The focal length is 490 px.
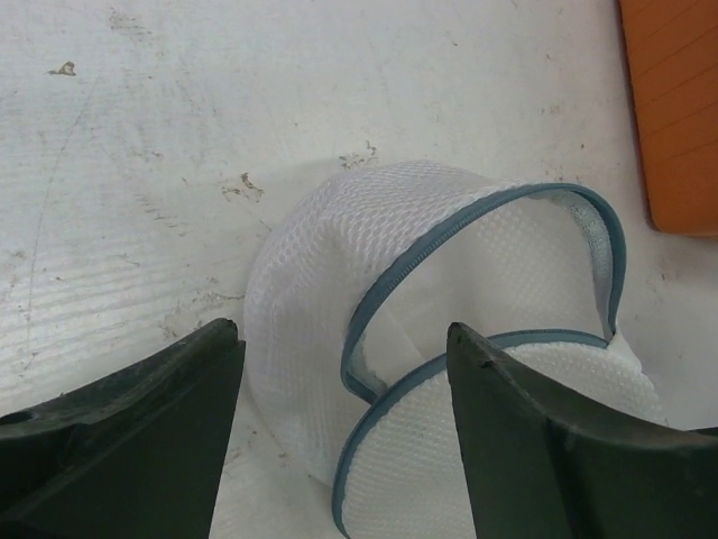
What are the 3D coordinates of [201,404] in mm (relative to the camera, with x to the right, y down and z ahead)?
(-37, 31, 112)

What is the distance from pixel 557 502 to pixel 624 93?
0.44m

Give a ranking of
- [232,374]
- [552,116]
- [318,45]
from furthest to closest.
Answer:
[552,116], [318,45], [232,374]

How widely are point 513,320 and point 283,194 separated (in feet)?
0.45

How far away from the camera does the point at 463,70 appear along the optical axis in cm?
33.4

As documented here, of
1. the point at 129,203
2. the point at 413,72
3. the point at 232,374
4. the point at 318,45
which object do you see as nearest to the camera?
the point at 232,374

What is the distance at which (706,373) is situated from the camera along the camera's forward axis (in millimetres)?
409

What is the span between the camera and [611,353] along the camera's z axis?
0.20 meters

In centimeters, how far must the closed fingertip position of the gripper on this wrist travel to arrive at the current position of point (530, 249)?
8.2

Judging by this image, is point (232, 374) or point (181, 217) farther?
point (181, 217)

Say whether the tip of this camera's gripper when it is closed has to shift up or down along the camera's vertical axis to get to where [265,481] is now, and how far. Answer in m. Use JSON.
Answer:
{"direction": "down", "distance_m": 0.084}

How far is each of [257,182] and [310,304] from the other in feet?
0.30

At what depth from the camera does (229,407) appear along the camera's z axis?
0.14m

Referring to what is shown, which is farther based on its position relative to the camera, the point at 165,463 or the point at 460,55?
the point at 460,55

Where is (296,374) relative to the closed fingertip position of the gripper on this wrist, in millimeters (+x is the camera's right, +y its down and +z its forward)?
(-22, 27, 62)

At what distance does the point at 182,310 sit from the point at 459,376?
5.90 inches

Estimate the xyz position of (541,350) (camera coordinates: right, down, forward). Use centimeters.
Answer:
(7.2, 3.2, 19.2)

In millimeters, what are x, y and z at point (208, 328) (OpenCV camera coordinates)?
(-42, 16, 134)

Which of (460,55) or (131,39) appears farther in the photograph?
(460,55)

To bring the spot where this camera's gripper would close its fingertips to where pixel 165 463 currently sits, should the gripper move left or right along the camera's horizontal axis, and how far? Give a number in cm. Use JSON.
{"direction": "left", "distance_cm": 3.2}

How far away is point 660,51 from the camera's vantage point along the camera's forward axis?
0.38 metres

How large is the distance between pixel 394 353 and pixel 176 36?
19.3cm

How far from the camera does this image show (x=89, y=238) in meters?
0.21

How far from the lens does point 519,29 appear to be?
366 mm

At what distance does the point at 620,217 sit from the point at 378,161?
8.70 inches

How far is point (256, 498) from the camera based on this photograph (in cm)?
23.0

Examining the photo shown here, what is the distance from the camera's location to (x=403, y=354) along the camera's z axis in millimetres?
194
